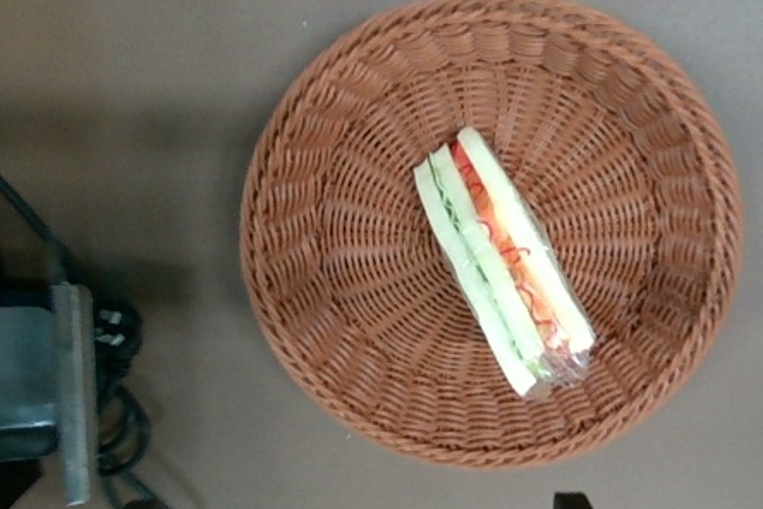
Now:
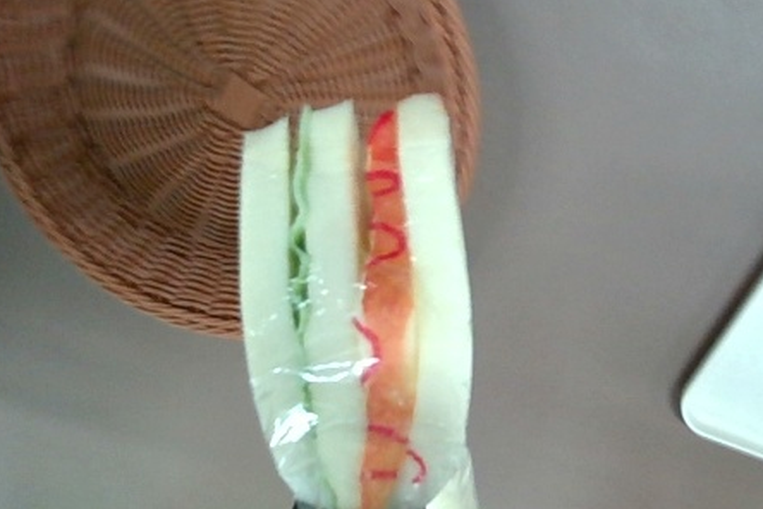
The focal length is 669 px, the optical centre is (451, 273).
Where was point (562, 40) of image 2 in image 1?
out of view
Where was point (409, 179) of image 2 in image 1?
moved
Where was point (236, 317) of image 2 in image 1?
[528, 442]
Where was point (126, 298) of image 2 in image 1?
[421, 454]
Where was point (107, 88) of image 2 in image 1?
[356, 264]
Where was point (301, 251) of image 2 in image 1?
moved
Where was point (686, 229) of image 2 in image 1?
out of view
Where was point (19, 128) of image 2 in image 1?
[296, 325]
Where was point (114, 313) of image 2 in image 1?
[389, 472]
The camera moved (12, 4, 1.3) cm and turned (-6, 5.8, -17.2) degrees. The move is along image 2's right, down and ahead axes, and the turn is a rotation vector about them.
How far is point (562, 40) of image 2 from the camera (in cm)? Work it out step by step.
Same point in image 1: out of view, so can't triangulate
Depth ≈ 40.1 cm
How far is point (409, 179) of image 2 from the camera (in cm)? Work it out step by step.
Same point in image 1: it moved, so can't triangulate
Depth ≈ 14.3 cm
